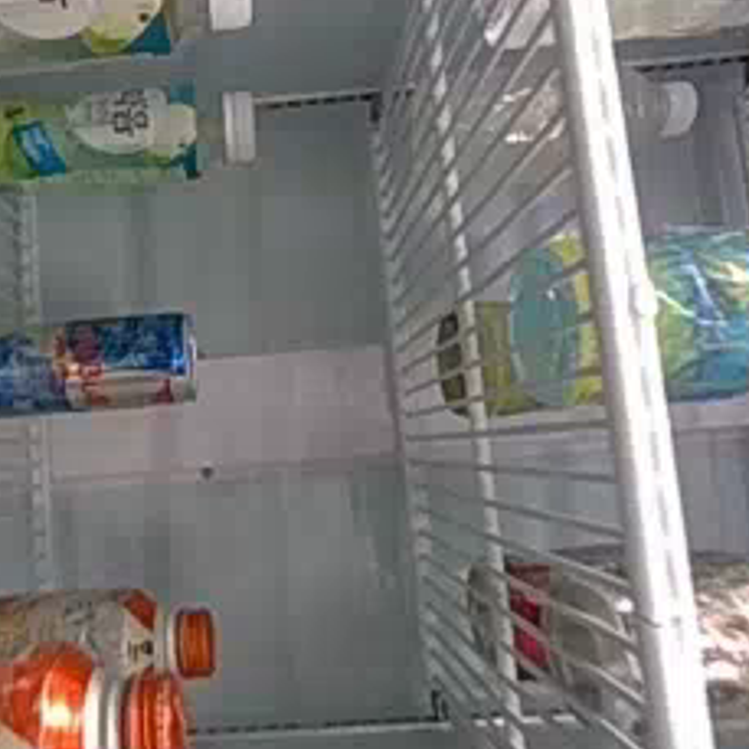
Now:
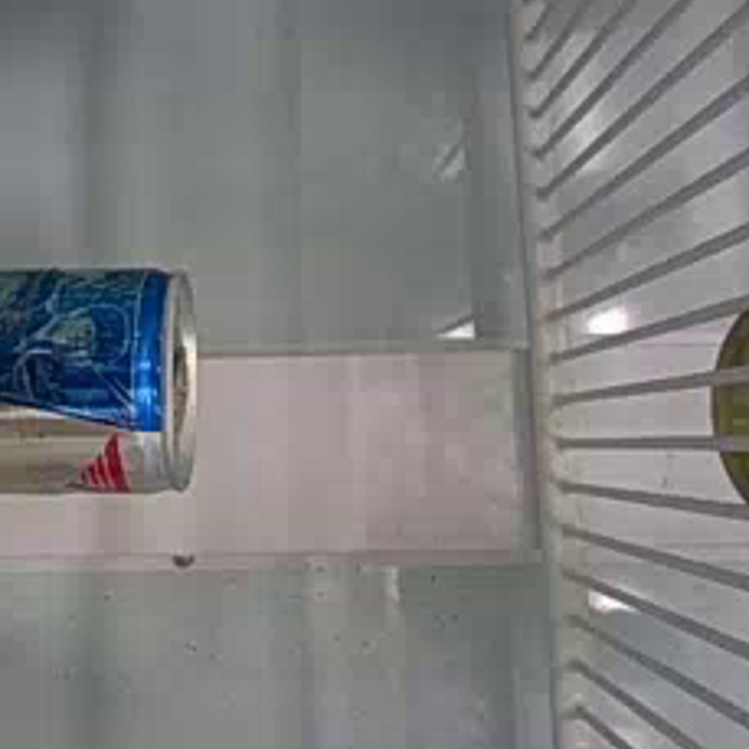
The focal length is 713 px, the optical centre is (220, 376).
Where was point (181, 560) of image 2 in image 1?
[207, 471]
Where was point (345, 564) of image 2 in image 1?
[297, 472]
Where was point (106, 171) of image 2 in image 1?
[149, 256]
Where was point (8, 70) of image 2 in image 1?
[89, 200]
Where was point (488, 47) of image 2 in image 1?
[361, 174]
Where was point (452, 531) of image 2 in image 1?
[354, 445]
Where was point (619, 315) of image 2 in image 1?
hidden
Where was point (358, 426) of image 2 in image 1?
[299, 391]
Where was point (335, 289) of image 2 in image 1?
[283, 316]
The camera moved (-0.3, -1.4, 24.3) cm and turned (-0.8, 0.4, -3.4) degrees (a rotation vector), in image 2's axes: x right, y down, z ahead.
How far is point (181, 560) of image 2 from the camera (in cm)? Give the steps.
In image 1: (207, 471)
Lens distortion: small
Without the rotation = (207, 471) rotated by (0.8, -0.4, 3.4) degrees = (197, 460)
Shift in y = 460 - 560 = -100 px
Pixels from centre = 460 - 376 = 84 px
Depth = (focal length * move down - pixels from centre * move ahead) / shift = (713 * (-1.4) - 84 * 24.3) / (-100) = (-998.2 - 2041.2) / (-100) = -3039.4 / (-100) = 30.4 cm
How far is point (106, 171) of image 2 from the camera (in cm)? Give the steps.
In image 1: (149, 256)
Lens distortion: small
Without the rotation = (149, 256) rotated by (0.8, -0.4, 3.4) degrees = (151, 241)
Shift in y = 241 - 171 = 70 px
Pixels from centre = 241 - 376 = -135 px
Depth = (focal length * move down - pixels from centre * move ahead) / shift = (713 * (-1.4) - (-135) * 24.3) / 70 = (-998.2 - (-3280.5)) / 70 = 2282.3 / 70 = 32.6 cm
